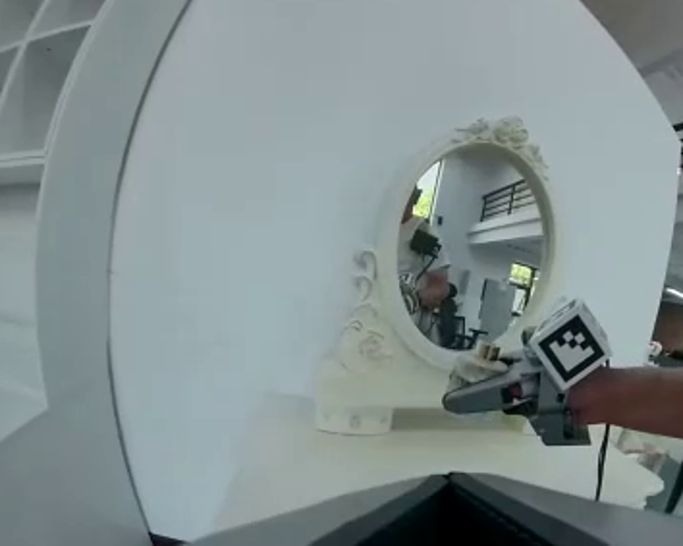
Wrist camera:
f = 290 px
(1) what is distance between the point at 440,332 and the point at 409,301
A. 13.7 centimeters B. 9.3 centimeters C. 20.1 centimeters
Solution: A
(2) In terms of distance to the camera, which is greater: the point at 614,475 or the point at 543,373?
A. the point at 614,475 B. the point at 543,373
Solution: A
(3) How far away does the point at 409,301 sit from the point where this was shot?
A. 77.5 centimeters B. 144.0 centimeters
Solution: A
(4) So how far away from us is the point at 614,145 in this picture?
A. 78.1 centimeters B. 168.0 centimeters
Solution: A
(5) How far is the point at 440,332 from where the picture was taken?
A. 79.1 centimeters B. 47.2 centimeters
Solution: A
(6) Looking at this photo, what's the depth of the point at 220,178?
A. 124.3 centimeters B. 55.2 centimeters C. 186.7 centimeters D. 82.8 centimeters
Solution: D
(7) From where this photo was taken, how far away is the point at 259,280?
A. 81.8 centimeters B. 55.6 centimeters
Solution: A
